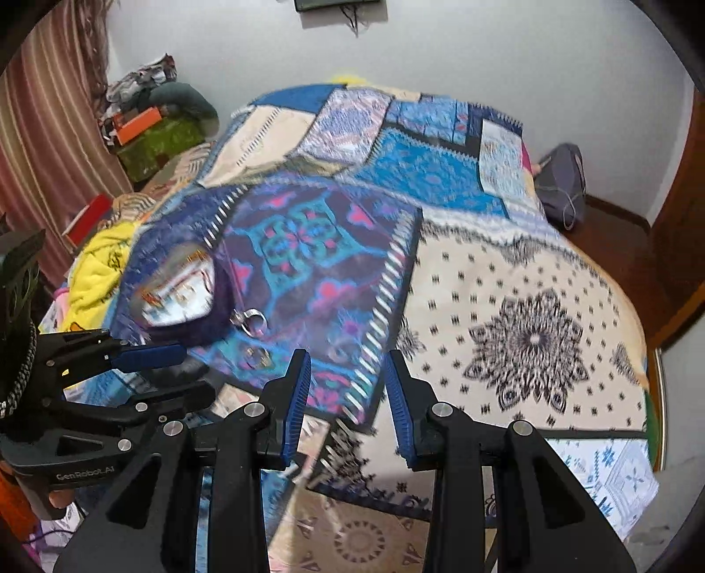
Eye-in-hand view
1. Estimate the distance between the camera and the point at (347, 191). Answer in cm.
29.5 cm.
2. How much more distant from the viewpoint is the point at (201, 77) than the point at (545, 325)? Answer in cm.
95.9 cm.
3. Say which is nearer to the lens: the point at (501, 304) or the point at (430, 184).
The point at (501, 304).
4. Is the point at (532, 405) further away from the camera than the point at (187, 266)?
No.
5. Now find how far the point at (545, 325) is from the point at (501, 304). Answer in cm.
4.6 cm.
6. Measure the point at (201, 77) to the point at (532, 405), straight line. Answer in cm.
197.0 cm.
